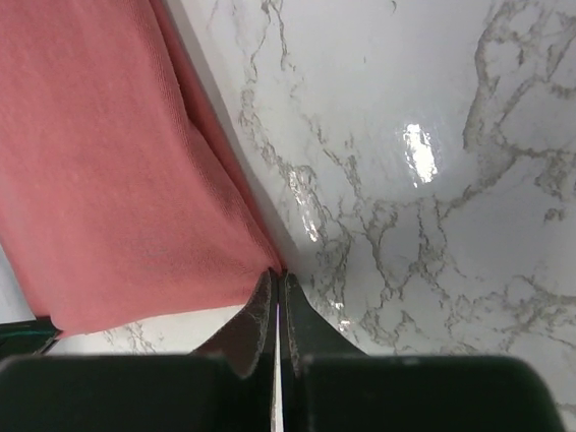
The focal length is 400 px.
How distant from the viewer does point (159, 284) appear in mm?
190

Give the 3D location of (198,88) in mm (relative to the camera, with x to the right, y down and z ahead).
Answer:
(-33, -48, 150)

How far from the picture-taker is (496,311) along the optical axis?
11.1 centimetres

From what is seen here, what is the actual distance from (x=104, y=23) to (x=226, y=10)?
0.178 feet

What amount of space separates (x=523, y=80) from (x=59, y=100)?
186mm

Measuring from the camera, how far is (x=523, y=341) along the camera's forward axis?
109mm

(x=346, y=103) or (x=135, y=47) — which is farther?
(x=135, y=47)

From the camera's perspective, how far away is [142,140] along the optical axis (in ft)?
0.545

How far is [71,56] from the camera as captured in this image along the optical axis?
0.560 feet

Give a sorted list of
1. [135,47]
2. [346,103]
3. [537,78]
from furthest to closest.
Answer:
[135,47] → [346,103] → [537,78]

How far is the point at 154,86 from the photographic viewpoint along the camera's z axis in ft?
0.491

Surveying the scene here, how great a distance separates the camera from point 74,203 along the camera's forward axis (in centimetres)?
20.7

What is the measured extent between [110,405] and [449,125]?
10.0cm

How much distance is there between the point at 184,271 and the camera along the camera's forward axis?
6.99 inches

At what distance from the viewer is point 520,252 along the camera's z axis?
0.103 m

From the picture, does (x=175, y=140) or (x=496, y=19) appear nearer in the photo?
(x=496, y=19)

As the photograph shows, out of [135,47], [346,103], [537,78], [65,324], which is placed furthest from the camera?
[65,324]

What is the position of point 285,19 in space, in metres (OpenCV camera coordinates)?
(-0.001, -0.060, 0.122)

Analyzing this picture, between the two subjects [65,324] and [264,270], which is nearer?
[264,270]

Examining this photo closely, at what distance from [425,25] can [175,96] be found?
90mm

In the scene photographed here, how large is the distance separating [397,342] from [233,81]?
0.107m

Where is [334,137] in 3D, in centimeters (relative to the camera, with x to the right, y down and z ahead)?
(1.4, -2.4, 12.5)

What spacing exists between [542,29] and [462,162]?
0.109 feet
